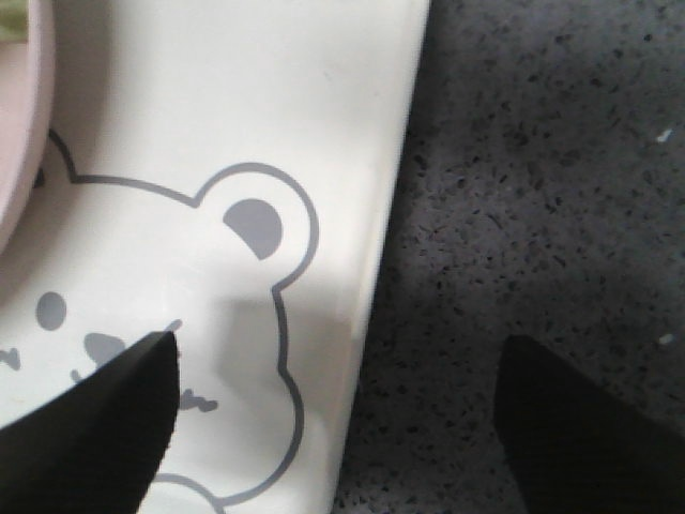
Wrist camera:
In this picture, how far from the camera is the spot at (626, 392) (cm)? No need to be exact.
13 cm
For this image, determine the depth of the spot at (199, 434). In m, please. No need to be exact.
0.14 m
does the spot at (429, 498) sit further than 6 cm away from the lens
yes
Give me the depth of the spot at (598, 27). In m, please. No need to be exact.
0.13 m
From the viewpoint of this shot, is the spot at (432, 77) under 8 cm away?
no
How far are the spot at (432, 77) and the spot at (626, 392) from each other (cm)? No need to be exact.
9 cm
